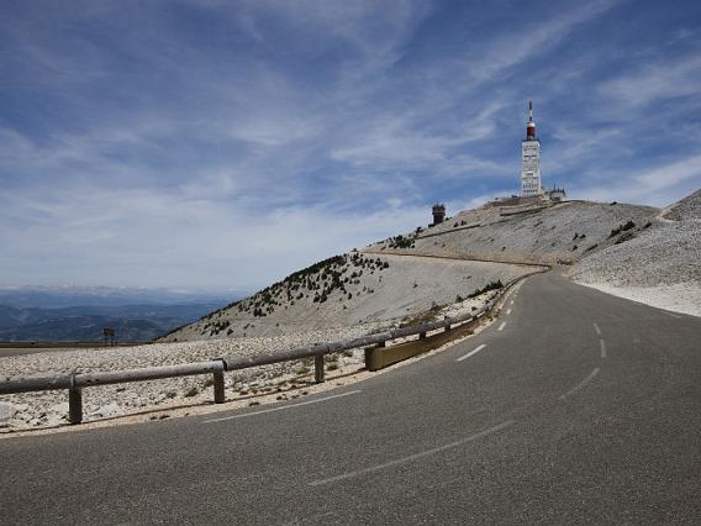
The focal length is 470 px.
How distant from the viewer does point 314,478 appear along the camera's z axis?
546 cm

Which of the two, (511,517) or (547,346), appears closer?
(511,517)

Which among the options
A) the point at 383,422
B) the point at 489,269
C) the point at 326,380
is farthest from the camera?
the point at 489,269

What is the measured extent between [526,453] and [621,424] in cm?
209

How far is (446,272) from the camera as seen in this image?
54.1 m

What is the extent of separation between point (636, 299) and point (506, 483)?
93.7 feet

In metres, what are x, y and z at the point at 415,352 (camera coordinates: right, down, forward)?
(2.00, 2.76, 14.43)

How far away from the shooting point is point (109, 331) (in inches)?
1933

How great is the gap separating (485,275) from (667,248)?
16.4 meters

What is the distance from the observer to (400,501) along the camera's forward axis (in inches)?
191

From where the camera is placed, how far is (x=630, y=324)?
17773 millimetres

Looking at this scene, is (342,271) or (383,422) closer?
(383,422)

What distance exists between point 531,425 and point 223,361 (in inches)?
249

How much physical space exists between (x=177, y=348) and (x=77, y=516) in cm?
2721

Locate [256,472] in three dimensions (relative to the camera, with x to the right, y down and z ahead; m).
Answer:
(-1.13, 2.52, 5.69)

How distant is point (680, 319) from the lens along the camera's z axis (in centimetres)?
1932

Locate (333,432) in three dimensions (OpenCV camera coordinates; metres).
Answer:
(-0.25, 2.56, 7.11)

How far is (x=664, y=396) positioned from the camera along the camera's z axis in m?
8.25

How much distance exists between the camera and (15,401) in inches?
731

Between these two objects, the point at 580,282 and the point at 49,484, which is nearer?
the point at 49,484

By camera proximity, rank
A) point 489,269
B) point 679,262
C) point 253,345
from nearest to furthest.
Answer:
1. point 253,345
2. point 679,262
3. point 489,269

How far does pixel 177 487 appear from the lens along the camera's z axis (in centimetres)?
538

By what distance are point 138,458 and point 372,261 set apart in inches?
2526
